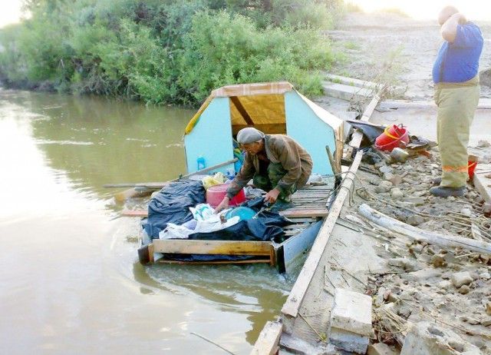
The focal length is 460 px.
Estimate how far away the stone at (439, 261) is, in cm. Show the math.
Opposite edges: (431, 262), (447, 262)
True size ~ 14.1 cm
Size in pixels = 447 - 431 = 16 px
Depth = focal length * true size / size in pixels = 460 * 14.1 / 16 = 405.4 cm
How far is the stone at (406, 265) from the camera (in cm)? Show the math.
Opposite edges: (390, 258), (419, 269)
True size ~ 27.9 cm
Size in pixels = sqrt((419 - 390)**2 + (269 - 258)**2) = 31 px
Depth = focal length * true size / size in pixels = 460 * 27.9 / 31 = 414.0 cm
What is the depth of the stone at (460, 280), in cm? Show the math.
Opposite edges: (451, 282), (471, 275)
True size ~ 17.0 cm
Size in pixels = sqrt((471 - 451)**2 + (282 - 275)**2) = 21 px
Depth = focal length * true size / size in pixels = 460 * 17.0 / 21 = 372.4 cm
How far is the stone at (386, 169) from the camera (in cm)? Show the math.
Opposite edges: (378, 168), (393, 168)
True size ~ 22.4 cm
Size in pixels = 393 - 378 = 15 px
Depth = focal length * true size / size in pixels = 460 * 22.4 / 15 = 686.9 cm
